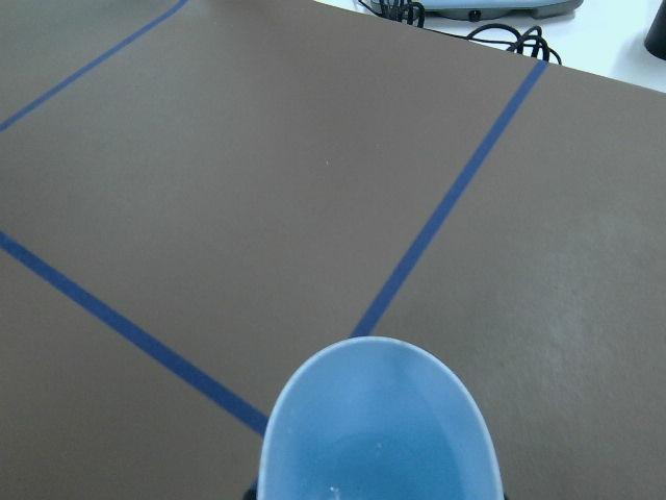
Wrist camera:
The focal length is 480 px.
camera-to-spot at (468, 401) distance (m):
0.149
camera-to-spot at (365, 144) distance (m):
0.396
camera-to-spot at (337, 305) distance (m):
0.308
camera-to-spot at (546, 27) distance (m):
0.659
